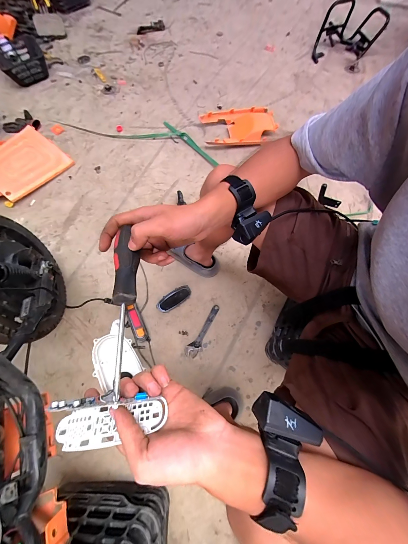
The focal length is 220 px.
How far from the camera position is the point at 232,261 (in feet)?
2.747

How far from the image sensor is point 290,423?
0.734 feet

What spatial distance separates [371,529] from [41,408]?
53.7 cm

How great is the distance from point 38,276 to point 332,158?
0.695m

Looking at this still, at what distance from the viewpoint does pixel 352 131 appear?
0.264 m

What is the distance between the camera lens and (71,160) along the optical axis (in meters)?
1.073

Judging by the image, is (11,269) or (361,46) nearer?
(11,269)

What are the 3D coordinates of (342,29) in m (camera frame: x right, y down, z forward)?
(0.860, -1.514, 1.355)

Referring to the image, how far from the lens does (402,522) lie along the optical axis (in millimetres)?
190

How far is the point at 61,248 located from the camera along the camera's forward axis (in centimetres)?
89.5

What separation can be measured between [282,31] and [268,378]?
2.171 m

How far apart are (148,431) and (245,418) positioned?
535 millimetres

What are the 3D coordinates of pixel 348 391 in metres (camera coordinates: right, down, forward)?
(0.210, 0.175, 0.317)

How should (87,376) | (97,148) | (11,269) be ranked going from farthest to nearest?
(97,148) > (87,376) > (11,269)

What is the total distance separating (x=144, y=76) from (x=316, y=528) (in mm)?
2023

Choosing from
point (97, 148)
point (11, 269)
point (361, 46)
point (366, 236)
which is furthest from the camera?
point (361, 46)

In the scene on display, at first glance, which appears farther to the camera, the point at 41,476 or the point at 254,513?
the point at 41,476

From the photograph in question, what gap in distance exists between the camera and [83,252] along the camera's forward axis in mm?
884

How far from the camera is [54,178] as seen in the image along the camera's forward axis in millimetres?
1047

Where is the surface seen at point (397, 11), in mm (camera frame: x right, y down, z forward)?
(1190, -1600, 1338)

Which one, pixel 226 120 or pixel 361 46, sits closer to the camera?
pixel 226 120

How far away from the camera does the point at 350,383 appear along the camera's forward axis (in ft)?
1.077

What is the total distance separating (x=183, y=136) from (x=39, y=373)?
3.937ft
